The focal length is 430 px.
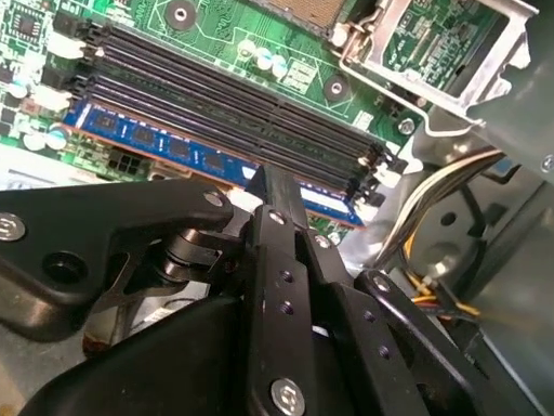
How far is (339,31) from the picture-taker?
0.604 feet

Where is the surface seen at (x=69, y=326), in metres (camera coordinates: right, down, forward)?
(-0.033, 0.019, 0.067)

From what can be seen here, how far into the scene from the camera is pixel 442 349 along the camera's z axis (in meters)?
0.102

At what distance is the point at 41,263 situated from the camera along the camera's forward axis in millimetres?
65

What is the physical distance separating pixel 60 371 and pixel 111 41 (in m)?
0.137

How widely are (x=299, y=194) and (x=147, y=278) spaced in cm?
6.6

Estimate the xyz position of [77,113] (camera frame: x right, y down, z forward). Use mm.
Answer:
(-76, -36, 157)

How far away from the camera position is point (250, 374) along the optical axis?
0.064 metres

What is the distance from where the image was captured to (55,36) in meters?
0.146

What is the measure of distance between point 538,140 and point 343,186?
3.39 inches

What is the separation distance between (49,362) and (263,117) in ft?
0.486

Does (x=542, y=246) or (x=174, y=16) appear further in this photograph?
(x=542, y=246)

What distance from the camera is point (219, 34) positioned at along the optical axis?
0.574ft

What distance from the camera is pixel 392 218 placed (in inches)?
10.33

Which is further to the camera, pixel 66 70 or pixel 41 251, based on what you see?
pixel 66 70

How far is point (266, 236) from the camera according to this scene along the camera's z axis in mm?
108

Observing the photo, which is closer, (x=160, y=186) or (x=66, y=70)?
(x=160, y=186)

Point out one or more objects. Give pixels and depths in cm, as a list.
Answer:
- long blue-and-dark ram (184, 152): 17.4 cm
